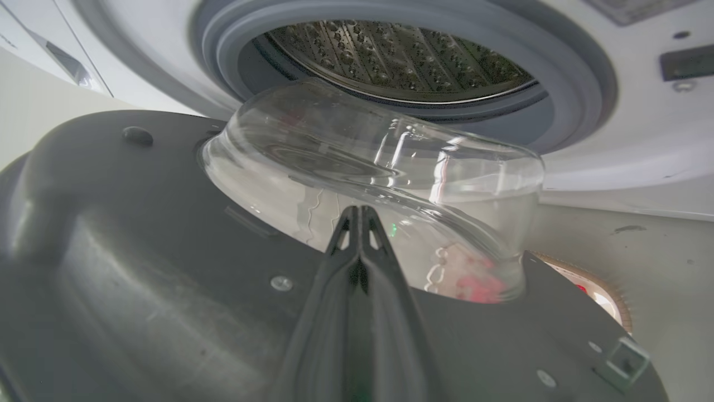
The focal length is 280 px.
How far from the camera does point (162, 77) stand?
0.291 m

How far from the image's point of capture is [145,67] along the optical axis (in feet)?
0.867

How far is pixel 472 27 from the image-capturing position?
0.144m

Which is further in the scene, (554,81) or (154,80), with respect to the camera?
(154,80)

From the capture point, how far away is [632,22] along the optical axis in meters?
0.116

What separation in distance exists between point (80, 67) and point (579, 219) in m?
0.786

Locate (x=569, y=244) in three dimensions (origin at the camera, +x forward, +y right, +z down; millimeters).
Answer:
(526, 423, 90)

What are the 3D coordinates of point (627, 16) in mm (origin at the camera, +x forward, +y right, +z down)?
(114, 122, -81)

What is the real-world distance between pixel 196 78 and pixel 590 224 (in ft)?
2.234

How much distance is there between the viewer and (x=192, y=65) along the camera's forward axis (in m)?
0.261

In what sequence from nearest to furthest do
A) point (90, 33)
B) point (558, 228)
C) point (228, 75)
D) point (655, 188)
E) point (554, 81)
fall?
point (554, 81), point (90, 33), point (228, 75), point (655, 188), point (558, 228)

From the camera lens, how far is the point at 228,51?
21.7cm

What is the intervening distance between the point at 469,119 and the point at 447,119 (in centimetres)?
3.8

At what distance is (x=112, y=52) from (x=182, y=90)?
3.87 inches

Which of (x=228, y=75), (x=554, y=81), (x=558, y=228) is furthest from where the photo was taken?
(x=558, y=228)

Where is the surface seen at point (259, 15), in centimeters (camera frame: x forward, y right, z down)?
(16.3, -5.7, -11.0)

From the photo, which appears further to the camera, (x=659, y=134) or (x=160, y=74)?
(x=160, y=74)

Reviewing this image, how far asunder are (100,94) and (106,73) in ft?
0.339

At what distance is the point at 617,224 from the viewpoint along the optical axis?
47.7 centimetres

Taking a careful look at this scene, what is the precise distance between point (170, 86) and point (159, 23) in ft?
0.439

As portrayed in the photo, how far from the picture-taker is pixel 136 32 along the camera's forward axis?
0.212 meters

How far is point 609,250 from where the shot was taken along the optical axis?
19.00 inches

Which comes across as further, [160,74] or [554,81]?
[160,74]
